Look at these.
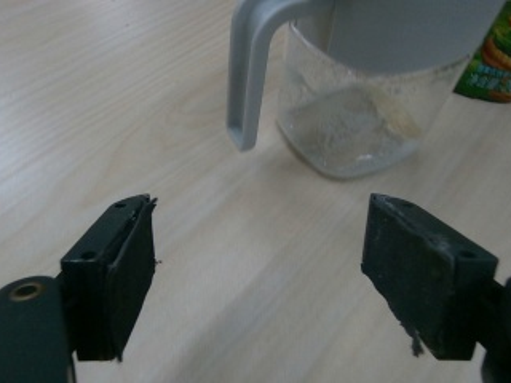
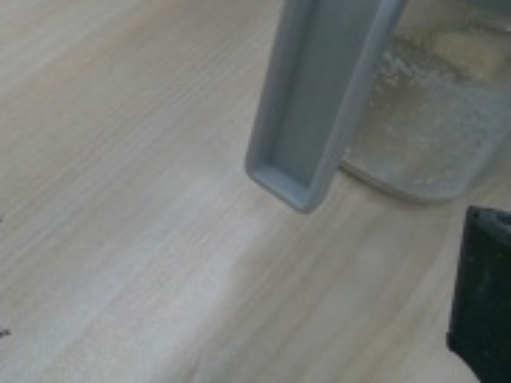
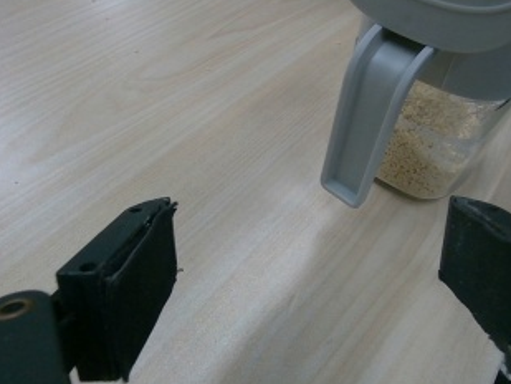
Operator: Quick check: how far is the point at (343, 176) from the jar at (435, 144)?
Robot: approximately 46 mm
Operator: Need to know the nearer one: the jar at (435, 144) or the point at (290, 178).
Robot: the jar at (435, 144)
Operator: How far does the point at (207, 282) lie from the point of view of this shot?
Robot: approximately 163 mm
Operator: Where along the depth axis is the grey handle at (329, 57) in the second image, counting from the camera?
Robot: approximately 130 mm
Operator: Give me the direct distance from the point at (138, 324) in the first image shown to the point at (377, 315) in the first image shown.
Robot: approximately 101 mm
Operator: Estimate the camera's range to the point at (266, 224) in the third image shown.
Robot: approximately 181 mm
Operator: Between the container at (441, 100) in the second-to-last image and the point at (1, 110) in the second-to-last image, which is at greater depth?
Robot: the point at (1, 110) in the second-to-last image
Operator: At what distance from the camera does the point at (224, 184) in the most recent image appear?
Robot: approximately 197 mm
